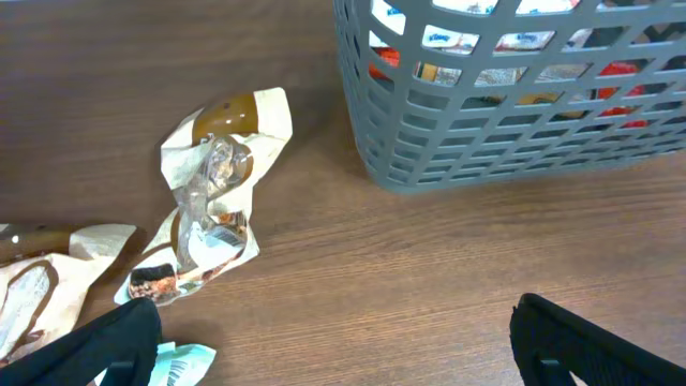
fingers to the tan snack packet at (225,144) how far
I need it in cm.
25.4

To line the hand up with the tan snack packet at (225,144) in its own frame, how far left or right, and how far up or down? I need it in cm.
left 10.6 / down 2.5

